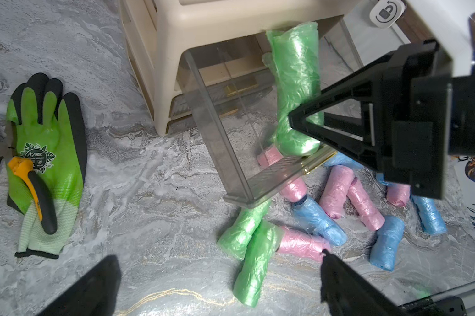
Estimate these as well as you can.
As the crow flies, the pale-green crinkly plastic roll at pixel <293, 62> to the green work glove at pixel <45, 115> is 13 in.
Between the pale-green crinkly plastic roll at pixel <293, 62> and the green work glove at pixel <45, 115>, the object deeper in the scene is the green work glove.
